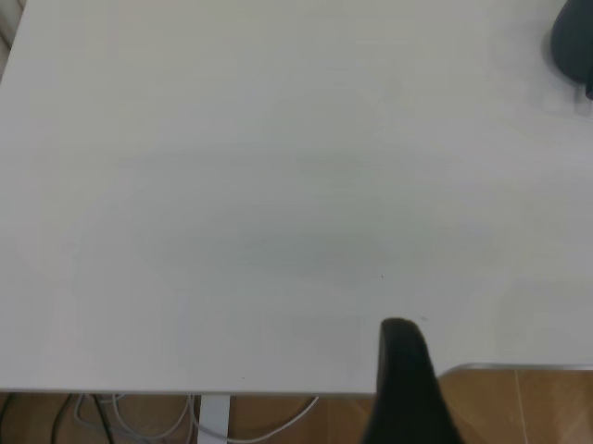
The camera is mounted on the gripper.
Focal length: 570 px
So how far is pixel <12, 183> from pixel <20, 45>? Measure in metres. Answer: ~0.17 m
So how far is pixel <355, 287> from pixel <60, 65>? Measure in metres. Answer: ~0.38 m
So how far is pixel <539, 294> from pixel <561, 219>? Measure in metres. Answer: ~0.08 m
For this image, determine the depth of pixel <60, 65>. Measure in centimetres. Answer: Close to 59 cm.
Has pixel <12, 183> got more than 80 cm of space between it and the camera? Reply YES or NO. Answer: NO.
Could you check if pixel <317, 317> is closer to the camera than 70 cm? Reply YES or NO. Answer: YES.
